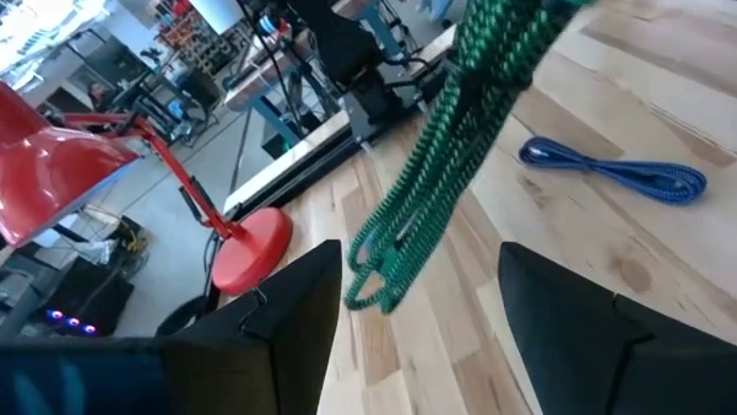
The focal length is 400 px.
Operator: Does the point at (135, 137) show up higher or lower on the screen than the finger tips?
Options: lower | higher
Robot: higher
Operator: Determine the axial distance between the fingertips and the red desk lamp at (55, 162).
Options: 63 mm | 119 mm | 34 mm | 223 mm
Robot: 223 mm
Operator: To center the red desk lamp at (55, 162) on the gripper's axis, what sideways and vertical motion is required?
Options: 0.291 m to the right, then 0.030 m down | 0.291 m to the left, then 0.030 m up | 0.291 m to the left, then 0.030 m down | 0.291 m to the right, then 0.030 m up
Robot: 0.291 m to the left, then 0.030 m down
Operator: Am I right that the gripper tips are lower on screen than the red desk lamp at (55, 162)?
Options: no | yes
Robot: yes
